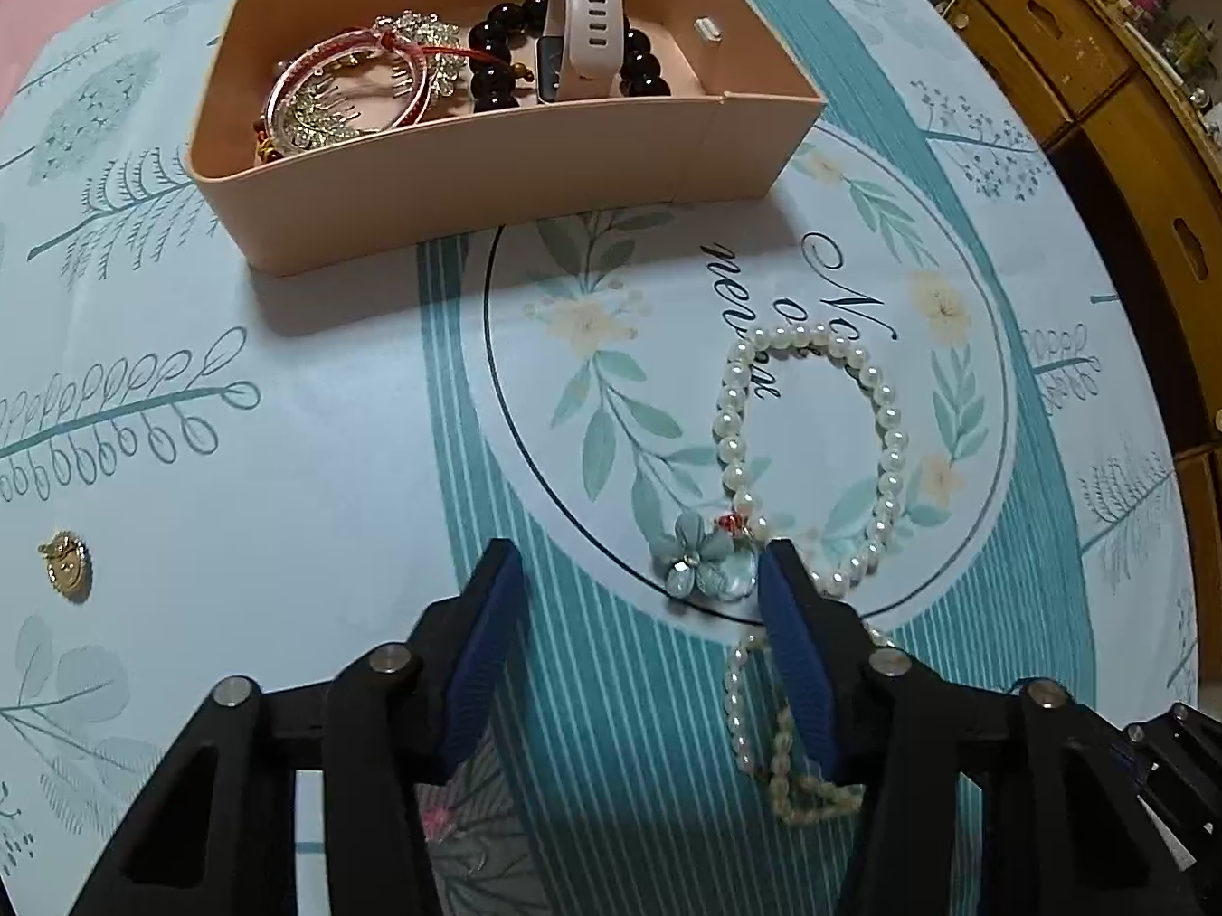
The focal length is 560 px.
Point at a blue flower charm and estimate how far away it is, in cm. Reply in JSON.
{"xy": [688, 557], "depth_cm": 14.2}
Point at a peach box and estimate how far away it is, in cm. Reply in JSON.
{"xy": [743, 104], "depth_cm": 13.3}
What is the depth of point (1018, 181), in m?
0.24
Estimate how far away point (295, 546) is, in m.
0.12
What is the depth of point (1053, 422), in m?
0.19
